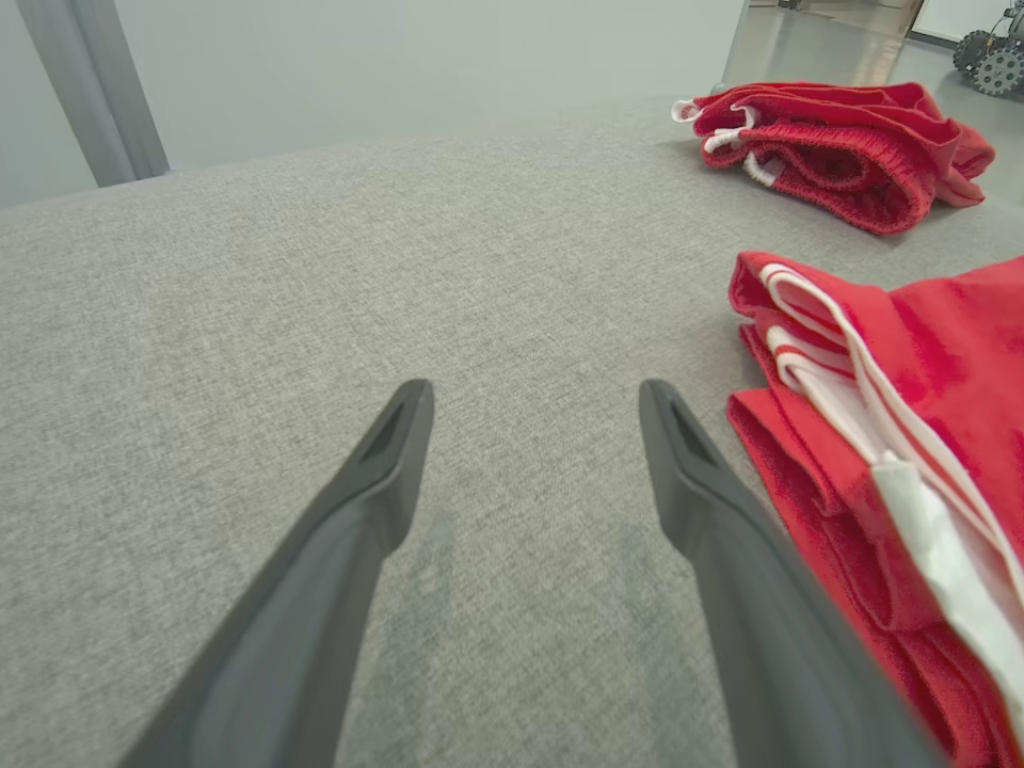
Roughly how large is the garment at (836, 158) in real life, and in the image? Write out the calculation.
Physical span: about 16.6 cm
Edges: (703, 158), (992, 158)
Span in pixels = 992 - 703 = 289 px
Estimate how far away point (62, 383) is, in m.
0.148
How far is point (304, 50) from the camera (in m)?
0.561
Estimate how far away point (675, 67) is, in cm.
91.9
